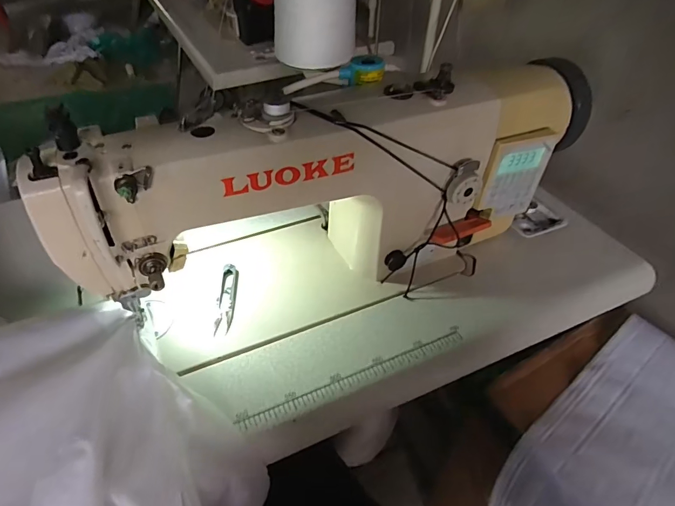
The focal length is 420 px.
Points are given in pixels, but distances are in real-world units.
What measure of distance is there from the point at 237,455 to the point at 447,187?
0.349 metres

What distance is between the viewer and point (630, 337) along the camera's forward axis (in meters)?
0.749

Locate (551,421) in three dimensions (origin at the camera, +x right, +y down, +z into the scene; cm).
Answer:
(31.3, 24.9, 65.1)

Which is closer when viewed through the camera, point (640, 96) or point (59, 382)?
point (59, 382)

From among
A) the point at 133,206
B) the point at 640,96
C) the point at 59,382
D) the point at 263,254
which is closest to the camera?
the point at 133,206

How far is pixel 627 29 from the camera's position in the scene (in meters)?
0.805

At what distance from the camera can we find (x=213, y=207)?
0.372 metres

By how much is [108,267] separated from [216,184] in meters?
0.124

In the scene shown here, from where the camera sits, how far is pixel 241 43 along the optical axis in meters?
1.189

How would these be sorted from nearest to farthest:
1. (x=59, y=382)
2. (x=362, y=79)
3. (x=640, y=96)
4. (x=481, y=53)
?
(x=59, y=382) < (x=362, y=79) < (x=640, y=96) < (x=481, y=53)

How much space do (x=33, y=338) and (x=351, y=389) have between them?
324mm

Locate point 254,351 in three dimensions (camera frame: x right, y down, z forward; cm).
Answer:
(-9.3, 10.9, 46.4)

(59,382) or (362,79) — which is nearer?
(59,382)

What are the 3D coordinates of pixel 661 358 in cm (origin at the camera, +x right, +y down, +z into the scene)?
(52.6, 17.3, 73.5)

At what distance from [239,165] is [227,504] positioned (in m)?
0.319

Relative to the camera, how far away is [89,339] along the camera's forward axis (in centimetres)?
42.8

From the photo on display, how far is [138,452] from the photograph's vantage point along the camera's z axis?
1.185ft

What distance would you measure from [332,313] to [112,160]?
0.956 ft

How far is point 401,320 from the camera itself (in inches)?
20.01

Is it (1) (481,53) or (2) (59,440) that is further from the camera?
(1) (481,53)

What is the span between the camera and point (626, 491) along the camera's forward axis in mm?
576

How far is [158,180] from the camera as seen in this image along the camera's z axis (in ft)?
1.108

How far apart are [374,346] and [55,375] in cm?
32.2
